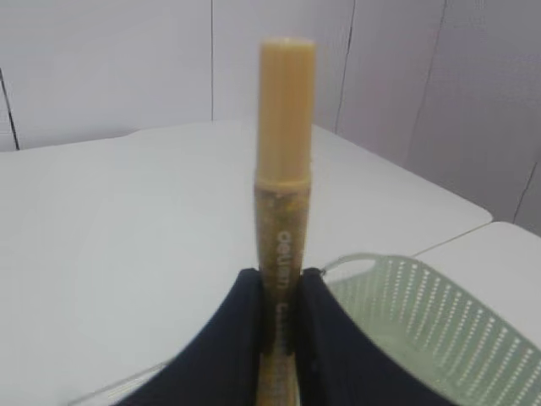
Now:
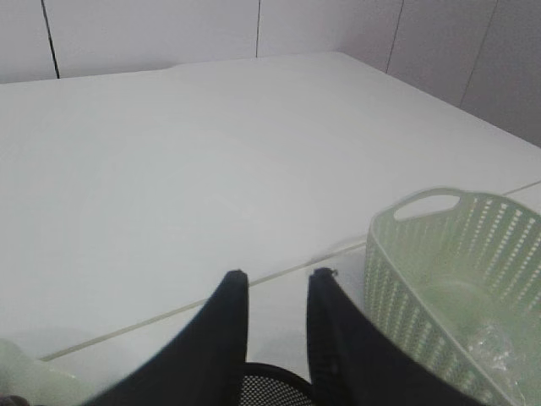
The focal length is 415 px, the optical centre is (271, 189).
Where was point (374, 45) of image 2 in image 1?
[323, 102]
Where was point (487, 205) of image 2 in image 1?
[401, 265]
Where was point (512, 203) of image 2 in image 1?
[420, 263]
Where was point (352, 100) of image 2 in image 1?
hidden
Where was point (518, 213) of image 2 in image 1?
[426, 272]
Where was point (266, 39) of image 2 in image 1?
[221, 102]
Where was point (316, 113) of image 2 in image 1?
hidden
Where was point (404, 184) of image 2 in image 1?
[343, 241]
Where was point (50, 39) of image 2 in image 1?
[9, 113]
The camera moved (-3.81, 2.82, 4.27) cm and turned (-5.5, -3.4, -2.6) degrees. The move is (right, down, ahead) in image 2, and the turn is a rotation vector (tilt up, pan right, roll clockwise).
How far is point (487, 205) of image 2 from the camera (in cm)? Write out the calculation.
Same point in image 1: (401, 265)
Lens distortion: small
Corrected for the turn = (401, 265) rotated by (5.5, 3.4, 2.6) degrees = (424, 232)
Shift in x = 424 − 487 = -63 px
Pixels from centre = 424 − 271 = 153 px
Depth = (focal length × move right − pixels from centre × move ahead) ÷ shift = (415 × (-3.81) − 153 × 4.27) ÷ (-63) = (-1581.15 − 653.31) ÷ (-63) = -2234.46 ÷ (-63) = 35.5 cm
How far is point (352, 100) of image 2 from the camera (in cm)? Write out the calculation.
Same point in image 1: hidden, so can't triangulate
Depth by eye ≈ 75.7 cm
